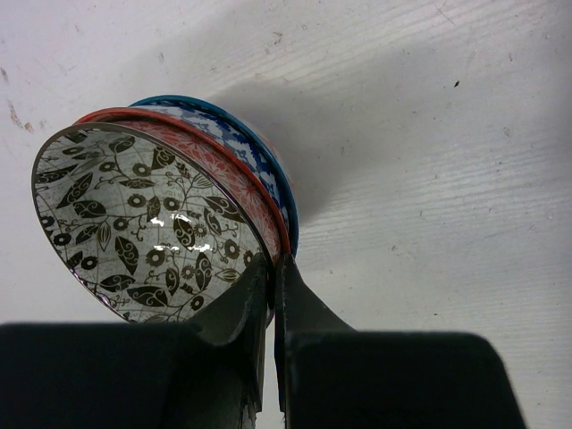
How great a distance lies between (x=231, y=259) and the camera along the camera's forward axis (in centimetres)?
17.8

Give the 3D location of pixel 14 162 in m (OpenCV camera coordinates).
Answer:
(-0.231, -0.046, 0.287)

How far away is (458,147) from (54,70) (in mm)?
265

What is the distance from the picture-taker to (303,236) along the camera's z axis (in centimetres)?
22.8

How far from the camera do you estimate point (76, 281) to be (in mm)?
323

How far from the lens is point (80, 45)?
0.224 meters

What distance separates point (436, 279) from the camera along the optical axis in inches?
8.29

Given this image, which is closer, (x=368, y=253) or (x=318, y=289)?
(x=368, y=253)

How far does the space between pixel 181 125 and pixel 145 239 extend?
0.086 meters

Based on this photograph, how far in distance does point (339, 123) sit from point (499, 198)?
0.094 metres

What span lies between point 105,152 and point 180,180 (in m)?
0.035

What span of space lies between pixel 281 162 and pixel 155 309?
109 mm

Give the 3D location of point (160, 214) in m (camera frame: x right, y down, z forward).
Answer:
(-0.069, -0.001, 0.183)

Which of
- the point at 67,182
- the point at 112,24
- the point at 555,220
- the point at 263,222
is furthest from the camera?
the point at 112,24

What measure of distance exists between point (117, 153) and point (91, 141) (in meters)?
0.014

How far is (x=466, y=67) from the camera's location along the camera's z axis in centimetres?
16.3

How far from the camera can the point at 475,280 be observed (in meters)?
0.203

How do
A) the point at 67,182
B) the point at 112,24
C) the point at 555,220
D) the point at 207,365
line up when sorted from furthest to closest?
1. the point at 112,24
2. the point at 555,220
3. the point at 67,182
4. the point at 207,365

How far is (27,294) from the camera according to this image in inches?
14.18

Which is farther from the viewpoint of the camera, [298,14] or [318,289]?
[318,289]

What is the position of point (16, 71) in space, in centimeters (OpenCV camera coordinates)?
(-19.8, -10.5, 24.9)

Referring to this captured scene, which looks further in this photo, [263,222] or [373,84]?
[373,84]

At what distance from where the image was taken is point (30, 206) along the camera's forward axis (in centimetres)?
30.2
